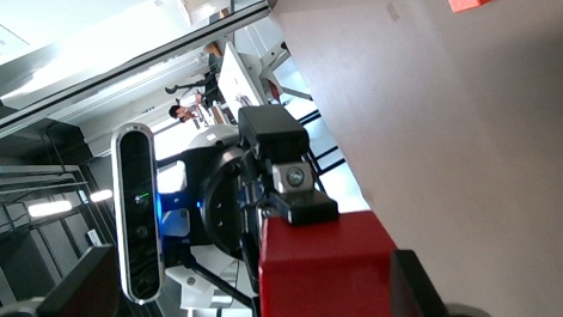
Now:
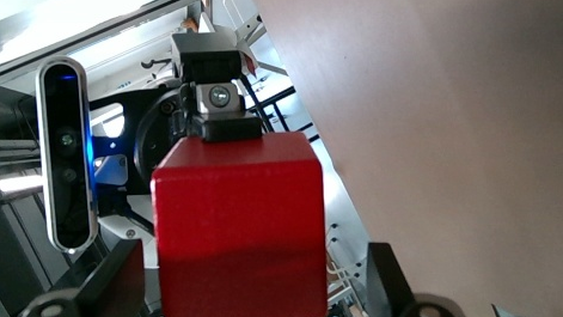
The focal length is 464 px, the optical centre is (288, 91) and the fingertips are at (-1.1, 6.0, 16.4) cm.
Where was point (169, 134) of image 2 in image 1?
[234, 196]
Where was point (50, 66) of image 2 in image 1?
[125, 133]
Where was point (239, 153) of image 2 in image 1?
[323, 236]
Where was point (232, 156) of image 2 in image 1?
[318, 239]
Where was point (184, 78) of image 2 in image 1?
[260, 155]
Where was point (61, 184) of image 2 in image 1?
[135, 240]
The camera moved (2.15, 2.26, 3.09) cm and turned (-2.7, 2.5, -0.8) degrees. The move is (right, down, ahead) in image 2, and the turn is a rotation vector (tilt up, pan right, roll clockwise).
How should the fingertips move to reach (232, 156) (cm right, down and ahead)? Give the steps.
Match in image 1: (318, 239)
Lens distortion: small
With the camera's turn undone = (318, 239) rotated by (2.7, -2.5, 0.8) degrees = (296, 215)
Shift in x = 296 - 232 = 64 px
Pixels from centre = 296 - 288 = 8 px
Depth = (focal length × move right - pixels from centre × move ahead) / shift = (464 × 2.15 - 8 × 3.09) / 64 = (997.6 - 24.72) / 64 = 972.88 / 64 = 15.2 cm
Right of the camera = (x - centre x) × depth / focal length = (232 - 288) × 15.2 / 464 = -1.8 cm
Down from the camera = (y - centre y) × depth / focal length = (156 - 91) × 15.2 / 464 = 2.1 cm
Offset = (right, down, depth) - fingertips = (-1.8, 2.1, 15.2) - (-1.1, 6.0, 16.4) = (-0.7, -3.9, -1.2) cm
If I closed now, would that point be between the fingertips? no
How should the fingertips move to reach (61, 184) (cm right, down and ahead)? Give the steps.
Match in image 1: (135, 240)
Lens distortion: small
With the camera's turn undone = (135, 240) rotated by (2.7, -2.5, 0.8) degrees = (113, 216)
Shift in x = 113 - 61 = 52 px
Pixels from centre = 113 - 288 = -175 px
Depth = (focal length × move right - pixels from centre × move ahead) / shift = (464 × 2.15 - (-175) × 3.09) / 52 = (997.6 - (-540.75)) / 52 = 1538.35 / 52 = 29.6 cm
Right of the camera = (x - centre x) × depth / focal length = (61 - 288) × 29.6 / 464 = -14.5 cm
Down from the camera = (y - centre y) × depth / focal length = (184 - 91) × 29.6 / 464 = 5.9 cm
Offset = (right, down, depth) - fingertips = (-14.5, 5.9, 29.6) - (-1.1, 6.0, 16.4) = (-13.4, -0.1, 13.2) cm
If I closed now, would that point be between the fingertips? no
